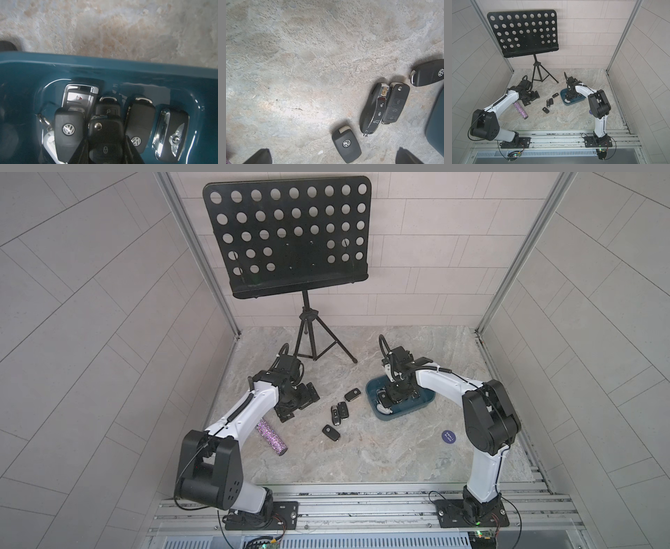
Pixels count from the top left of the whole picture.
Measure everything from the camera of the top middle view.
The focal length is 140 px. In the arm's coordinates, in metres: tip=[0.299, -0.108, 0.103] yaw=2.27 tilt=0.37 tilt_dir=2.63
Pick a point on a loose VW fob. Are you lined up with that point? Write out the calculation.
Loose VW fob: at (346, 145)
Going straight down, the gripper lands at: (310, 94)
Error right in the picture ≈ 0.047 m
Error up in the picture ≈ -0.079 m
Picture right, in the arm's axes = (cos(yaw), sin(yaw)) = (cos(2.27), sin(2.27)) = (-0.644, 0.765)
Picture up, in the arm's axes = (-sin(yaw), cos(yaw)) = (-0.765, -0.644)
Move = error right × picture right + error up × picture up = 0.047 × (-0.644, 0.765) + (-0.079) × (-0.765, -0.644) = (0.030, 0.087) m
Target = tip + move = (0.299, -0.108) + (0.030, 0.087) = (0.329, -0.021) m
Distance to move = √(0.030² + 0.087²) = 0.092 m
Lined up (within 0.02 m)? 0.092 ≥ 0.02, so no
